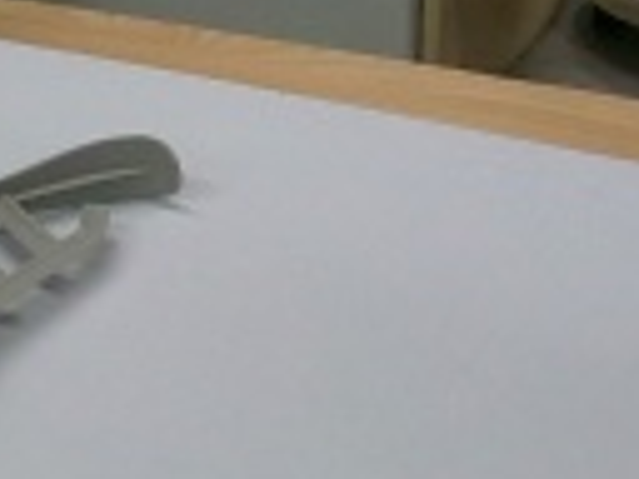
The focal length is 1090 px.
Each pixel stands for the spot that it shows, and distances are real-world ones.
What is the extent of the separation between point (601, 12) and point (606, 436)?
1.88 m

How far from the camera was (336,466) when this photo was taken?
30.6cm

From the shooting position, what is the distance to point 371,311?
1.207ft

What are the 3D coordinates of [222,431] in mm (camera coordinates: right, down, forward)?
(-29, 57, 317)

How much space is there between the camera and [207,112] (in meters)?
0.49

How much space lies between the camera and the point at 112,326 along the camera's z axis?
0.36m

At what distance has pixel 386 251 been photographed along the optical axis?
398mm

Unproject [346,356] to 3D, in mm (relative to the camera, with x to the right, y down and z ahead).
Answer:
(7, 37, 348)

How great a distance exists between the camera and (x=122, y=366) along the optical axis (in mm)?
342

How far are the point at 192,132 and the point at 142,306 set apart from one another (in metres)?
0.13

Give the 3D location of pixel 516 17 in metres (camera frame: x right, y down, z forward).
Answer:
(0.304, -0.355, 1.884)

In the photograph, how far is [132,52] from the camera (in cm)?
56.9

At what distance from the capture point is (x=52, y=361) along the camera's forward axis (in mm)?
345

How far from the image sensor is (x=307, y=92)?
1.723 feet
